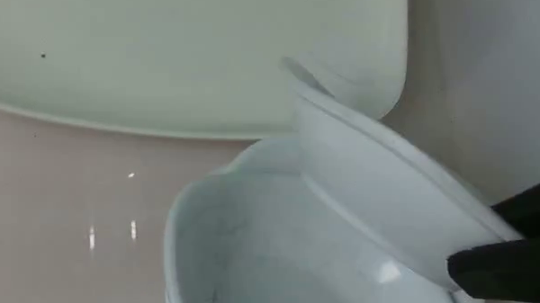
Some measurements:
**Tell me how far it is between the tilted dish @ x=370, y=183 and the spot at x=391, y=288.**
About 87 millimetres

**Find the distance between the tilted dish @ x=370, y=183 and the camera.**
About 282 millimetres

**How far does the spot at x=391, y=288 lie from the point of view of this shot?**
About 354 millimetres

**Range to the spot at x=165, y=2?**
About 388 millimetres

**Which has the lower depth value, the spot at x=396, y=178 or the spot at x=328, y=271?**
The spot at x=396, y=178

